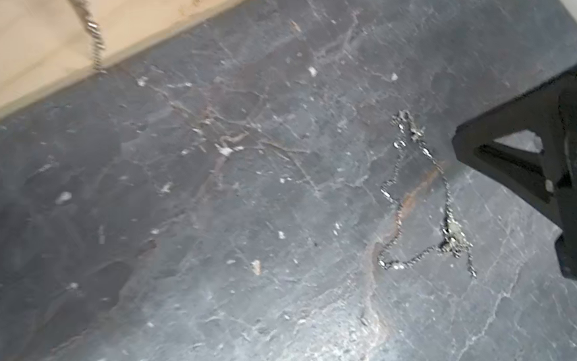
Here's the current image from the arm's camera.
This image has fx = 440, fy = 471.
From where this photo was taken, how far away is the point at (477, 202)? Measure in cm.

27.1 cm

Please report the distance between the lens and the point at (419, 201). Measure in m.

0.255 m

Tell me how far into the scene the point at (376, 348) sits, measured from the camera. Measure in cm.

23.4 cm

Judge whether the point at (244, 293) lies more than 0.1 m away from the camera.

yes

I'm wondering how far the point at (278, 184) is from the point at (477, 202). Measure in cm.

13.1 cm

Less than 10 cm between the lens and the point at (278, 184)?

no

